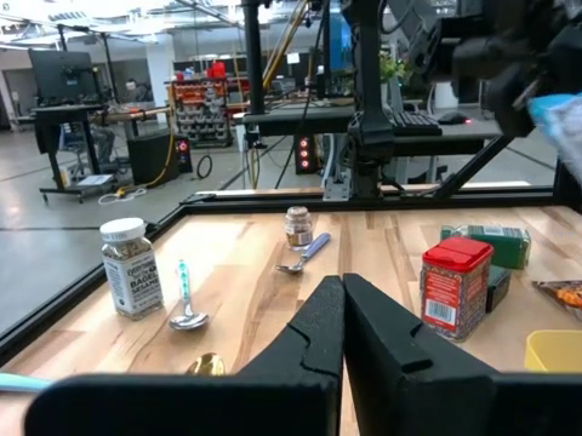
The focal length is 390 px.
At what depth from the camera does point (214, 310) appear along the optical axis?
0.46m

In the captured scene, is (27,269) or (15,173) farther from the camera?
(15,173)

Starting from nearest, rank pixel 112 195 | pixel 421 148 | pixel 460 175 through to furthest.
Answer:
pixel 460 175
pixel 421 148
pixel 112 195

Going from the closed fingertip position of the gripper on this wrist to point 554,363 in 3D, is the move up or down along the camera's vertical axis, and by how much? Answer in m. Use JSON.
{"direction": "down", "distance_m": 0.081}

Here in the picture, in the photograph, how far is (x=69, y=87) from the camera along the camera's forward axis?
400.9 centimetres

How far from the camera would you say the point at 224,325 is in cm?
42.6

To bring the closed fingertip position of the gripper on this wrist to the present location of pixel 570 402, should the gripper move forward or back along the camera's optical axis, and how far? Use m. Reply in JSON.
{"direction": "back", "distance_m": 0.075}

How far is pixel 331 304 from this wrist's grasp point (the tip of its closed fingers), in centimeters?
2.5

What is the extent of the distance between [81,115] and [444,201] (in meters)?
4.21

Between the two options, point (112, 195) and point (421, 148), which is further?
point (112, 195)

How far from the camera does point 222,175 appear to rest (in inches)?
178.05

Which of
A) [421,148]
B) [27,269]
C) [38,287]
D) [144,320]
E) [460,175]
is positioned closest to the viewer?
[144,320]

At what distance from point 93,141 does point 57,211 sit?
1.09 metres

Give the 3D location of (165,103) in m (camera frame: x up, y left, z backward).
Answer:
(1.462, 1.597, -5.066)

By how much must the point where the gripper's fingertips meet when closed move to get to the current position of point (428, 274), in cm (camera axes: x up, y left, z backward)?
(-3.3, -11.6, -25.5)

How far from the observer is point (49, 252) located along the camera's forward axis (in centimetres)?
294.6

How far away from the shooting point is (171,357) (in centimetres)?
38.0

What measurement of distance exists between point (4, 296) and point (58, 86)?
2427mm

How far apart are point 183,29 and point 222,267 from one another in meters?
5.00

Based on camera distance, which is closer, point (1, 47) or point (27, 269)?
point (27, 269)

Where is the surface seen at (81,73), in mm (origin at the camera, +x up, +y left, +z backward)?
(1488, 2145, -4089)

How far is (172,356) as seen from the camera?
1.252 feet

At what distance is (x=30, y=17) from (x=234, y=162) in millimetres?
2874

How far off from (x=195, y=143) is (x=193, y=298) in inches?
195.18

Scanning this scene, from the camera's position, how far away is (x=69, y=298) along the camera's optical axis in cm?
48.9

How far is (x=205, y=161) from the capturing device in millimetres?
5068

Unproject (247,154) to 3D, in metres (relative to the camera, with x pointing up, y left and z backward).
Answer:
(0.242, 0.163, -1.506)
